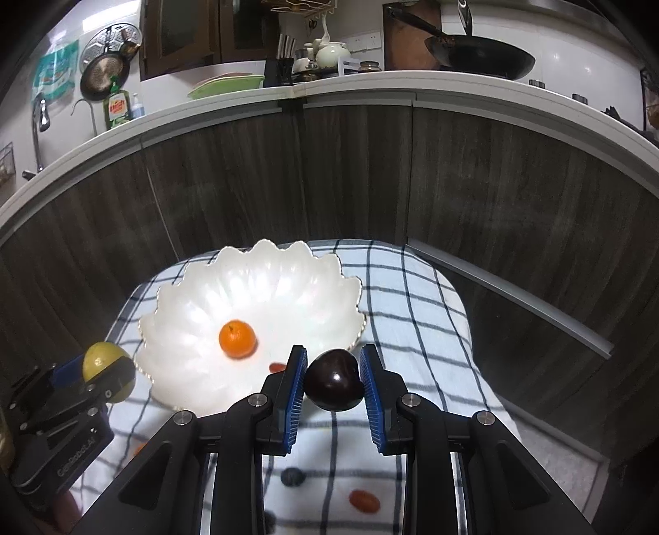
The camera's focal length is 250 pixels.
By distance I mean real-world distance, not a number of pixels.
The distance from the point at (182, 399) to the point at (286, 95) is 73 centimeters.
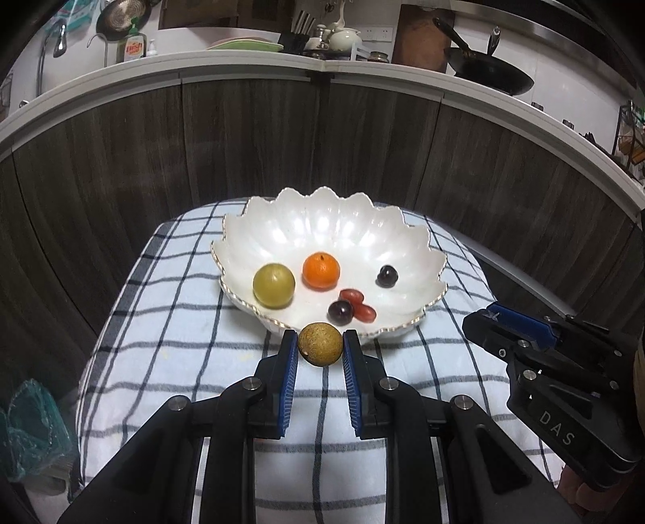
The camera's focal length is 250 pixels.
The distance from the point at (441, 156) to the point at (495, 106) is 20 centimeters.
